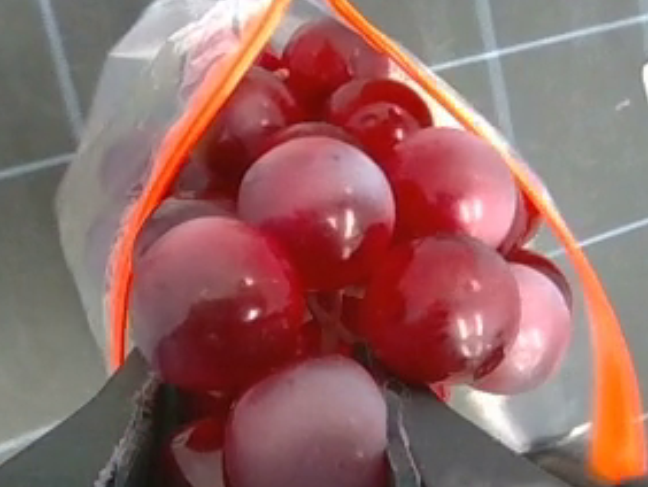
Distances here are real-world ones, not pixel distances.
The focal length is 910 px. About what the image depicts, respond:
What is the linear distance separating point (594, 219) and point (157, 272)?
1.363 feet

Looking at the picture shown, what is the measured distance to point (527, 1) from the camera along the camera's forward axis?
18.09 inches

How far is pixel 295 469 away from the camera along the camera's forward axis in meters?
0.097

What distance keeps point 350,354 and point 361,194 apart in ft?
0.071

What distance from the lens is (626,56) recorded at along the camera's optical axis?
1.604ft

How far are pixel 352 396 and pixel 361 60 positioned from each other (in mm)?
67

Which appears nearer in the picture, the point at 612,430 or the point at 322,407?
the point at 322,407

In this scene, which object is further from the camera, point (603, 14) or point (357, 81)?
point (603, 14)

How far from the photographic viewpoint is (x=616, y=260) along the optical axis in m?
0.497

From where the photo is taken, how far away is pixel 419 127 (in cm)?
13.4

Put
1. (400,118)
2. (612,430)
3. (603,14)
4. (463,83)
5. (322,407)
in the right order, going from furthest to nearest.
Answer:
(603,14), (463,83), (612,430), (400,118), (322,407)

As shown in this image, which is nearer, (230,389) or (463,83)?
(230,389)

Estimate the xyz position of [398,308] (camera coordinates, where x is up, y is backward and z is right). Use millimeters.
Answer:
(-8, -113, 9)

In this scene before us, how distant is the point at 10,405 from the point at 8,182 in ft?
0.303

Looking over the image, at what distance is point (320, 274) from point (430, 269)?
0.045 feet

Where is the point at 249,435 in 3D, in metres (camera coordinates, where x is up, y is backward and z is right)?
(-0.021, -0.099, -0.008)

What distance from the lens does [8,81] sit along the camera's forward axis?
1.179 ft

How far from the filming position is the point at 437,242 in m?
0.117

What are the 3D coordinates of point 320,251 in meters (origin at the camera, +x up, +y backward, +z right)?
(-0.001, -0.112, -0.001)

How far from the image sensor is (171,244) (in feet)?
0.354

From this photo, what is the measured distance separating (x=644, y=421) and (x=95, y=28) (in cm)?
36.4

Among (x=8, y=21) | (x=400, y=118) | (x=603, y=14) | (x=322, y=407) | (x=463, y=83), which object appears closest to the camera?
(x=322, y=407)

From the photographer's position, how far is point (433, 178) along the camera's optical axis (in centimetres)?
12.4
